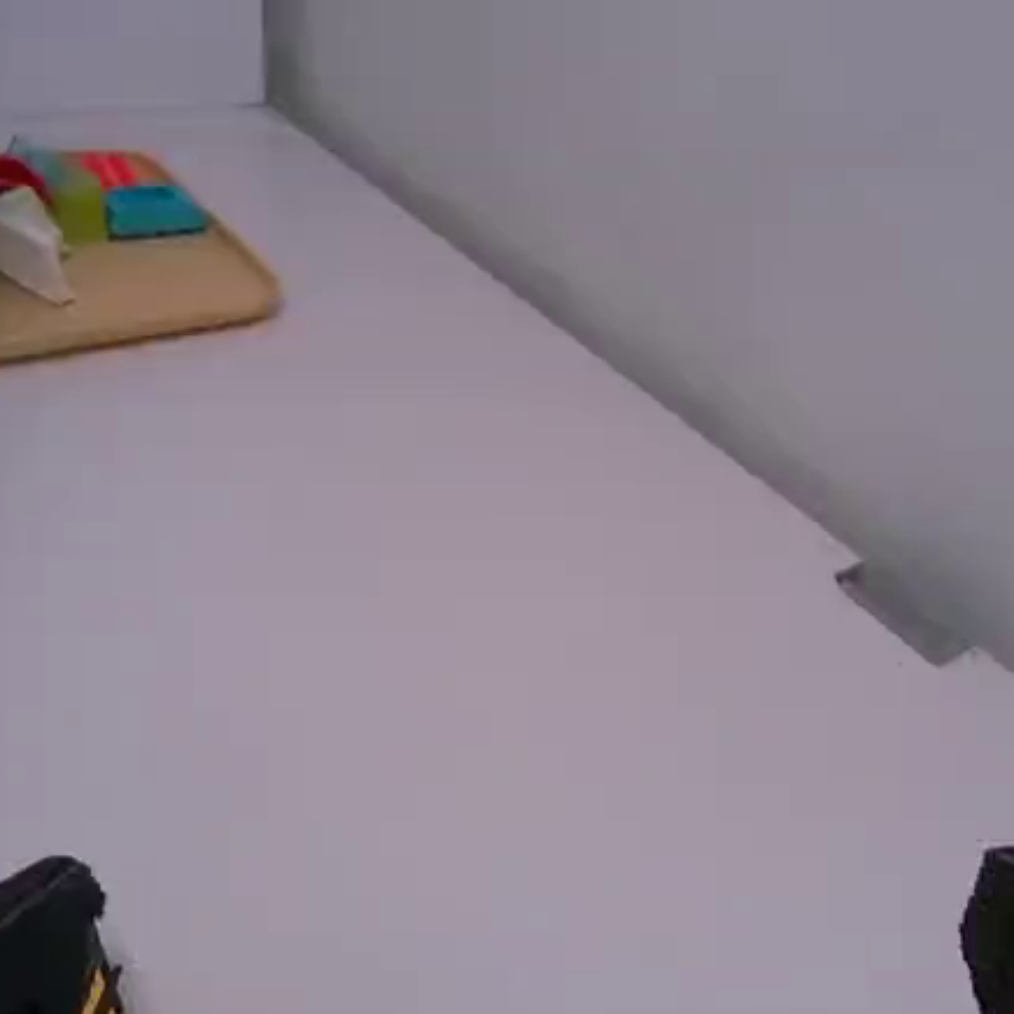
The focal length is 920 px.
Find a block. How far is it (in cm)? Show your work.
Pixel: (143, 210)
Opposite edges: (108, 213), (198, 207)
Apparent size = sqrt((198 - 108)^2 + (213 - 207)^2) = 90 px
Real size ≈ 5.6 cm
Distance = focal length * real size / apparent size = 920 * 5.6 / 90 = 57.2 cm
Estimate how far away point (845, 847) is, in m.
0.325
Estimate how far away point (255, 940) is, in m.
0.267
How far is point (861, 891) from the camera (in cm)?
31.2
